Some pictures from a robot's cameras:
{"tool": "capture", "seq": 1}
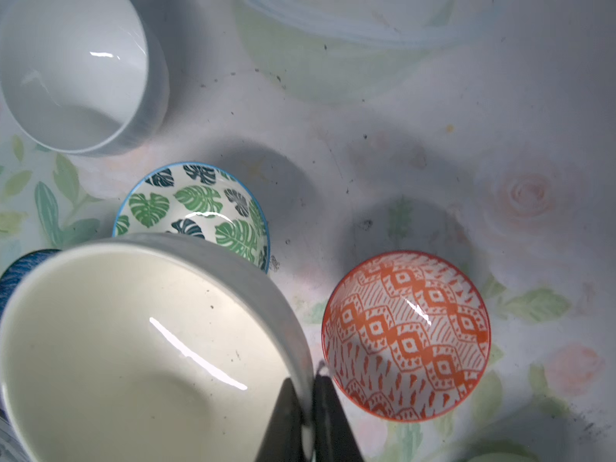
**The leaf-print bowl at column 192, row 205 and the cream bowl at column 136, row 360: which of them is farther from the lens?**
the leaf-print bowl

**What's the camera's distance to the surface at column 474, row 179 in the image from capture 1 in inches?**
Somewhere near 9.3 inches.

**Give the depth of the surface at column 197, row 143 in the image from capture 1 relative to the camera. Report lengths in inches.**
9.7 inches.

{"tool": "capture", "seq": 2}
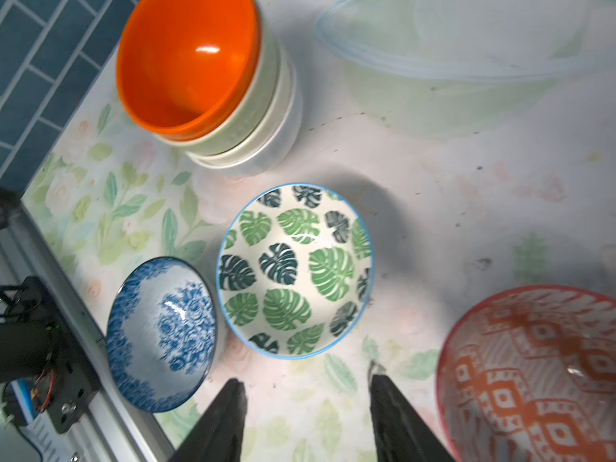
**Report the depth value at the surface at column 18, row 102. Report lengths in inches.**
It's roughly 15.6 inches from the lens.

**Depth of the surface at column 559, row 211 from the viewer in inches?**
Its depth is about 7.9 inches.

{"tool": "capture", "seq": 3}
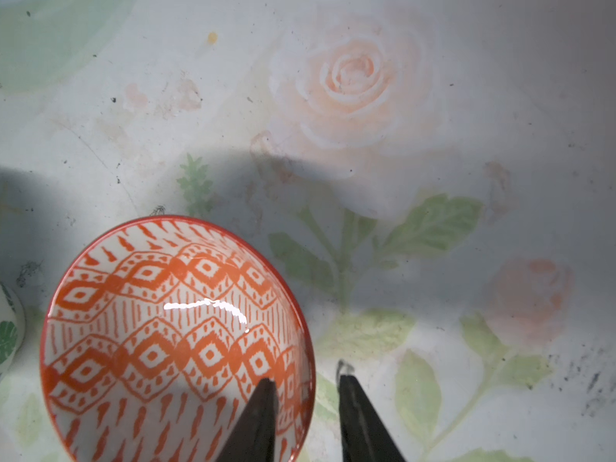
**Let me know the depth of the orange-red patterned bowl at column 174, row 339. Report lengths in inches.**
The depth is 5.6 inches.

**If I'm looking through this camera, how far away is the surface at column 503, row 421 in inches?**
Roughly 5.7 inches from the viewpoint.

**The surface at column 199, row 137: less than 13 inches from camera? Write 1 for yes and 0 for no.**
1

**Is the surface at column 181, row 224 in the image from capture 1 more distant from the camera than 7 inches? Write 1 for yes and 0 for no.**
1

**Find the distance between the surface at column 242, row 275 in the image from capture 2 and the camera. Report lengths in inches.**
Depth: 8.6 inches.

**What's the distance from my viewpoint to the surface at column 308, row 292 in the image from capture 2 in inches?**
Around 9.0 inches.

